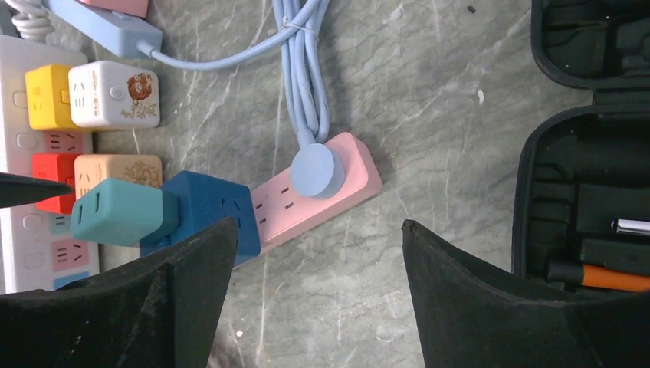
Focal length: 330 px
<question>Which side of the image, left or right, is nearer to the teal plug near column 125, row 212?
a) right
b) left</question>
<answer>b</answer>
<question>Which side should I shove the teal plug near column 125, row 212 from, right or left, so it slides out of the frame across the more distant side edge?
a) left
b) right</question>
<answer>a</answer>
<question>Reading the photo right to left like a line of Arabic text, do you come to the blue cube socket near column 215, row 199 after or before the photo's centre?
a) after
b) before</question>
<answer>a</answer>
